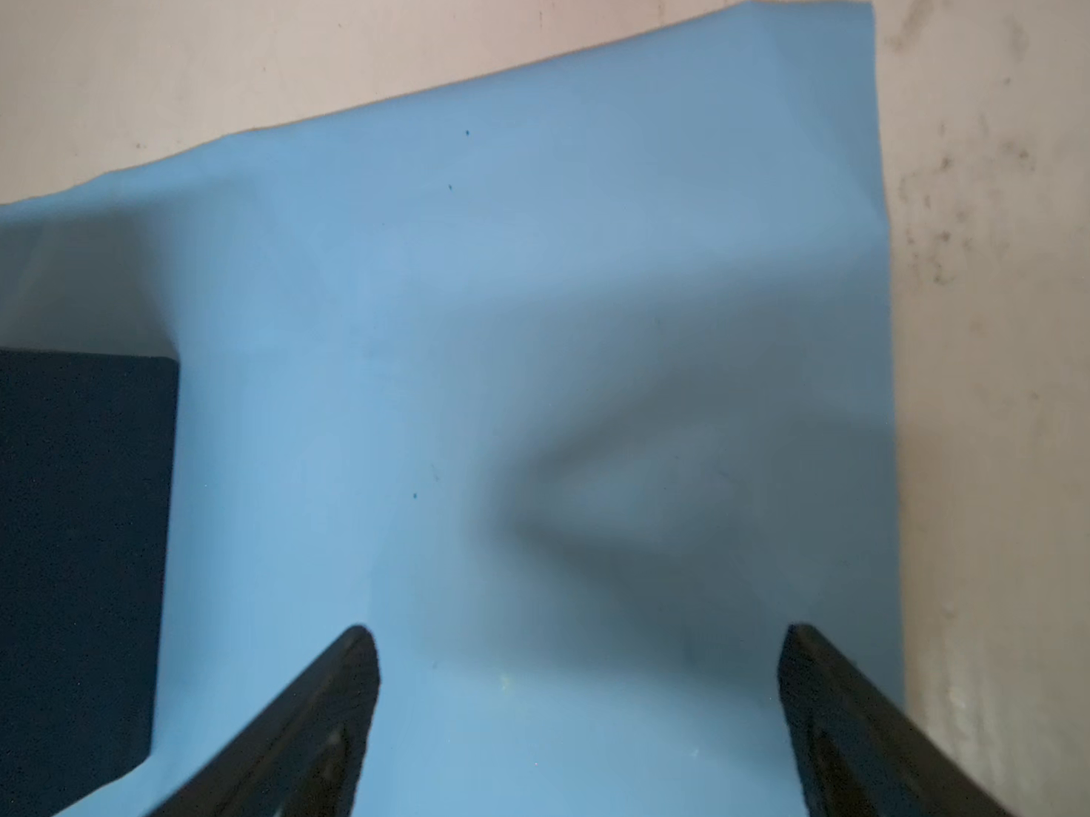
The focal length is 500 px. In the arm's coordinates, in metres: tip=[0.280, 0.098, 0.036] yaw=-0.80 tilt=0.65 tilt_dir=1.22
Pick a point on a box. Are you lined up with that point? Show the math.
Box: at (6, 553)
Spot straight below the gripper: (606, 612)
Gap right in the image ≈ -0.146 m
Gap up in the image ≈ 0.011 m
Image right, in the arm's axes = (cos(yaw), sin(yaw)) = (cos(-0.80), sin(-0.80)) = (0.697, -0.717)
Image up, in the arm's axes = (-sin(yaw), cos(yaw)) = (0.717, 0.697)
Move = gap right · image right + gap up · image up = -0.146 · (0.697, -0.717) + 0.011 · (0.717, 0.697) = (-0.094, 0.112) m
Target = tip + move = (0.280, 0.098) + (-0.094, 0.112) = (0.186, 0.210) m
Length of the move = √((-0.094)² + 0.112²) = 0.146 m
Lined up (within 0.02 m)? 0.146 ≥ 0.02, so no
